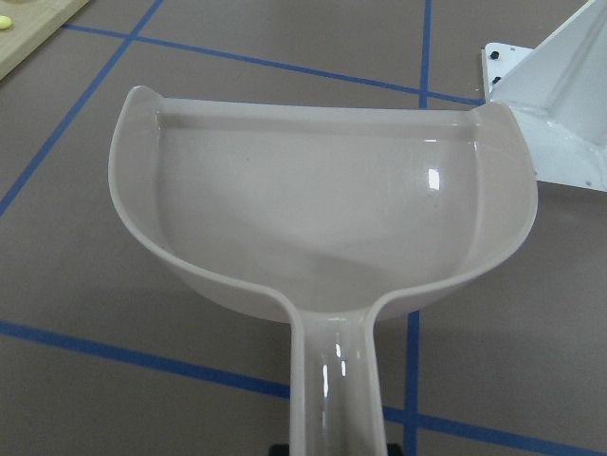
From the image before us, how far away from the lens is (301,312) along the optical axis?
0.494ft

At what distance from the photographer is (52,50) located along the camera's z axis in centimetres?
55.2

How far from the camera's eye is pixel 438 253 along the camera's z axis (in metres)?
0.231

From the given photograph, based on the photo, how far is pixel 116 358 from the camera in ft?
1.098

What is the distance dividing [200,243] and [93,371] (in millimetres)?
174

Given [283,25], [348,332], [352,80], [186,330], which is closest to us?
[348,332]

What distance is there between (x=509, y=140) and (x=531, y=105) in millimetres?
304

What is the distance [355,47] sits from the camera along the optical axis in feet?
1.896

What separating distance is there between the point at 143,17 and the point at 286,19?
0.637 feet

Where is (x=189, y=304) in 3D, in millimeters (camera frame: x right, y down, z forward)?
(-94, 61, 362)

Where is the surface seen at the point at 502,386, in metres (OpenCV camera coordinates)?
(0.148, 0.116, 0.329)

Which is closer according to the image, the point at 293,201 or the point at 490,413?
the point at 293,201

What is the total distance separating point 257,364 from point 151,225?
6.52 inches

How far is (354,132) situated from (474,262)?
10.0 cm

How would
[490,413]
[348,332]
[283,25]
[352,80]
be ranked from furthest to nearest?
1. [283,25]
2. [352,80]
3. [490,413]
4. [348,332]

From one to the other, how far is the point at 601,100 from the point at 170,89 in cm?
46.2

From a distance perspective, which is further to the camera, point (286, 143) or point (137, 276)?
point (137, 276)

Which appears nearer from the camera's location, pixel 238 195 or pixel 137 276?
pixel 238 195

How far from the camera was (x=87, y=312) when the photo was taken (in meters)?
0.356

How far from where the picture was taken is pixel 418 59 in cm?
56.7

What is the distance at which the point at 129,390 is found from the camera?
1.054 ft

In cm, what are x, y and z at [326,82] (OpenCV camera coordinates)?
(2.8, -18.0, 53.5)

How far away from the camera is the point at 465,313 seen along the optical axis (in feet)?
1.193
